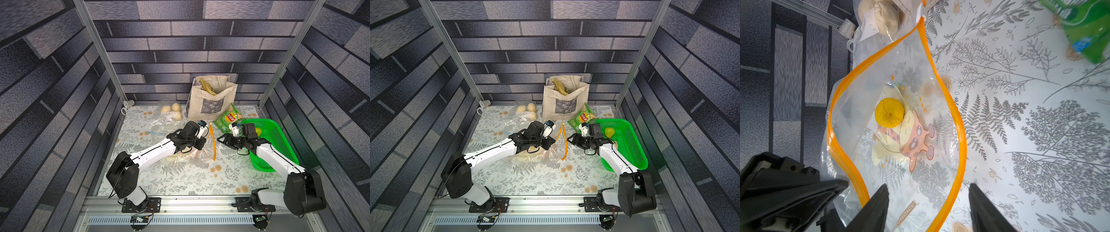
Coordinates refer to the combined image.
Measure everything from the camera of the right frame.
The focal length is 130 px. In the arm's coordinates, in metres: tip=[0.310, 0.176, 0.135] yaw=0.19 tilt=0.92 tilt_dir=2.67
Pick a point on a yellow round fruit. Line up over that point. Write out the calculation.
Yellow round fruit: pixel (888, 112)
Where the gripper would land: (993, 159)
Offset right in the picture ~ -0.211 m
Offset up in the picture ~ 0.070 m
Picture right, in the arm's axes = (cos(yaw), sin(yaw)) = (cos(0.19), sin(0.19)) = (0.982, 0.189)
Picture up, in the arm's axes = (-sin(yaw), cos(yaw)) = (-0.189, 0.982)
Move = offset right * picture right + offset up * picture up = -0.211 * (0.982, 0.189) + 0.070 * (-0.189, 0.982) = (-0.220, 0.029) m
Target = tip + move = (0.310, 0.176) + (-0.220, 0.029) = (0.090, 0.205) m
Distance to move = sqrt((-0.220)**2 + 0.029**2) = 0.222 m
Lined up before moving (within 0.02 m)? 0.222 >= 0.02, so no
